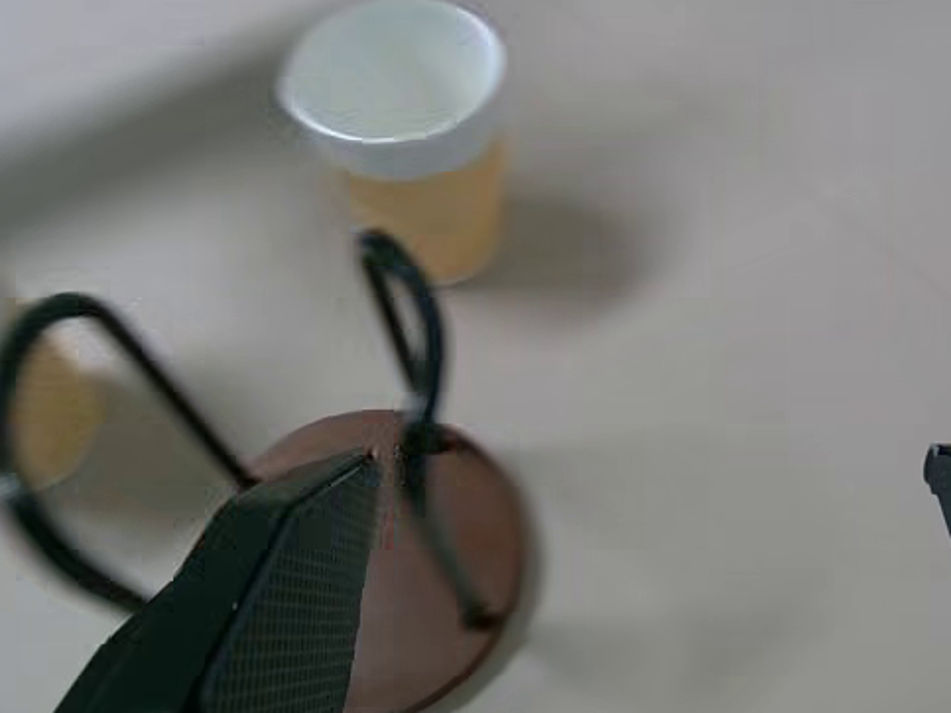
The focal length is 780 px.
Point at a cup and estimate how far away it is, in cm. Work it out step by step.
Location: (392, 85)
Opposite edges: (350, 8), (498, 238)
Size in the image = √((498 - 350)² + (238 - 8)²) = 274 px
Physical size ≈ 9.5 cm
Distance from the camera = focal length · physical size / size in the image = 780 · 9.5 / 274 = 27.0 cm
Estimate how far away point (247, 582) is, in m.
0.065
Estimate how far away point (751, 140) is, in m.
0.346
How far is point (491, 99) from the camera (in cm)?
25.2
